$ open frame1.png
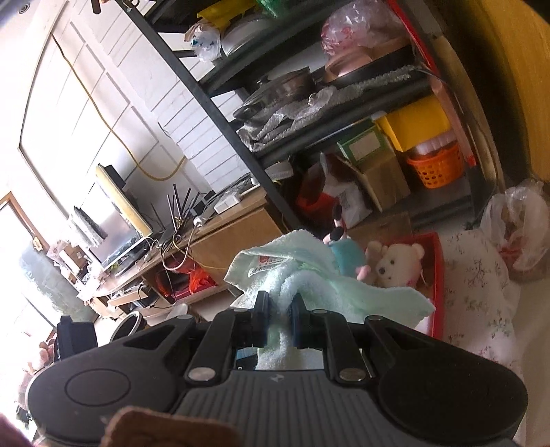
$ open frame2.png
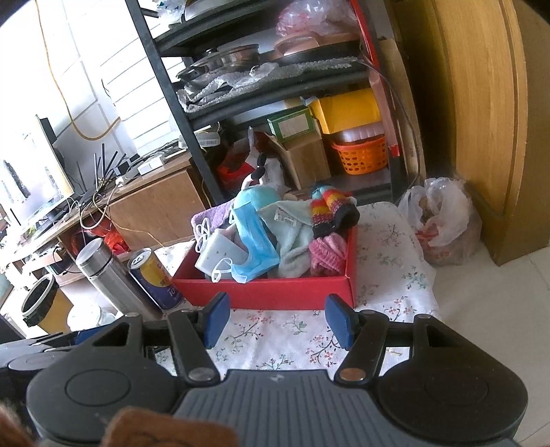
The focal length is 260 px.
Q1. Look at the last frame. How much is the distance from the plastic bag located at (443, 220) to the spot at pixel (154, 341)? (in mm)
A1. about 618 mm

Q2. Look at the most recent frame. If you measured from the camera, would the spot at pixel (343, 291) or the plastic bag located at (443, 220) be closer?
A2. the spot at pixel (343, 291)

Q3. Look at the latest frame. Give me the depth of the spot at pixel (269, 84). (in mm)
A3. about 568 mm

